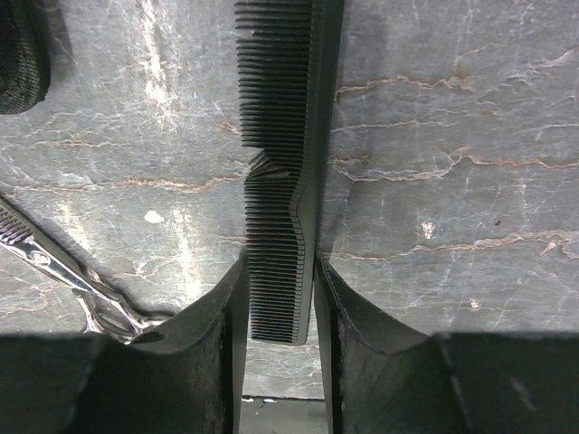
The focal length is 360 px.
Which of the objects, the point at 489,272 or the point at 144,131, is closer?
the point at 144,131

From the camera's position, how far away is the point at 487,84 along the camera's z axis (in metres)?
0.100

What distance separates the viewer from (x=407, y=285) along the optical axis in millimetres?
158

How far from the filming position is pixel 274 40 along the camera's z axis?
0.093 m

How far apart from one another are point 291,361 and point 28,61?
180 millimetres

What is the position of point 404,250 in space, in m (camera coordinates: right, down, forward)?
(0.048, 0.013, 0.144)

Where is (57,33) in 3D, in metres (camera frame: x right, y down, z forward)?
(-0.061, -0.049, 0.093)

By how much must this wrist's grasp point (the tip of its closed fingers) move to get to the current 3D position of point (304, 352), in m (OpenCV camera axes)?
(0.011, 0.054, 0.047)

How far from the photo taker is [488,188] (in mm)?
124

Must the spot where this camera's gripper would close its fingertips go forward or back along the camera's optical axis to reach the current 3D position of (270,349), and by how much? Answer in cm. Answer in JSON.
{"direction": "forward", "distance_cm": 4.6}

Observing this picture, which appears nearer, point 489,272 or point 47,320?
point 489,272

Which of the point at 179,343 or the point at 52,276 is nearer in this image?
the point at 179,343

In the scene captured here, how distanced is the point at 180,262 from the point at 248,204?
45mm

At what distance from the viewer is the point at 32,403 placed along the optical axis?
0.031m

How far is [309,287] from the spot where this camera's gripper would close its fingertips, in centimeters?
1.6

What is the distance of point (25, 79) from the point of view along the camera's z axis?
0.291ft

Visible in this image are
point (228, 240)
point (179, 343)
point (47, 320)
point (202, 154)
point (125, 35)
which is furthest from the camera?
point (47, 320)

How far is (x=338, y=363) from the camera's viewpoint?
0.081 meters

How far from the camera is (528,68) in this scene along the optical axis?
3.83 inches

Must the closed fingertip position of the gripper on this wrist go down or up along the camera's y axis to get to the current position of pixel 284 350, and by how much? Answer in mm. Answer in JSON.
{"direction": "down", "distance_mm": 52}

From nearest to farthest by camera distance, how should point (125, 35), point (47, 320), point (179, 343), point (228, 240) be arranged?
point (179, 343) → point (125, 35) → point (228, 240) → point (47, 320)

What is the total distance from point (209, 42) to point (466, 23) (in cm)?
6.7

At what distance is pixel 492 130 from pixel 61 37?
12.7 centimetres

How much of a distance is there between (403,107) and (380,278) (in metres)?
0.078

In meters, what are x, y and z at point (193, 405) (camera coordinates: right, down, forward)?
(-0.016, 0.032, 0.060)

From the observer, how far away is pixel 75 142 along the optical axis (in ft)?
0.374

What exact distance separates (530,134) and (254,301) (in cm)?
12.3
